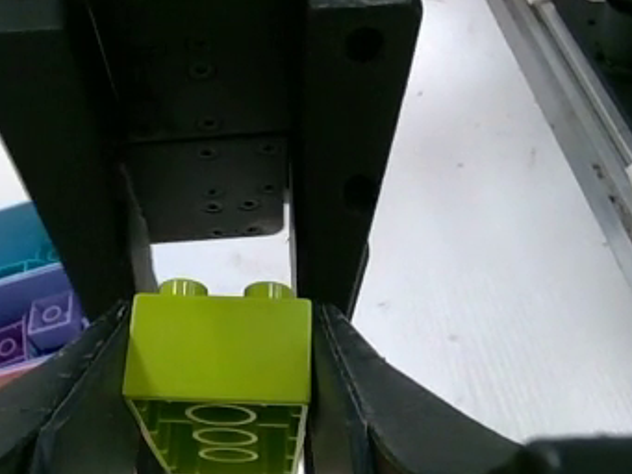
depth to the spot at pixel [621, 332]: 0.463 meters
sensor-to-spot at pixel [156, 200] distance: 0.186 meters
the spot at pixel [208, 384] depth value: 0.120 meters
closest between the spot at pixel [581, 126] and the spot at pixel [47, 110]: the spot at pixel [47, 110]
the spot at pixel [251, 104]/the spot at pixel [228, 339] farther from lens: the spot at pixel [251, 104]
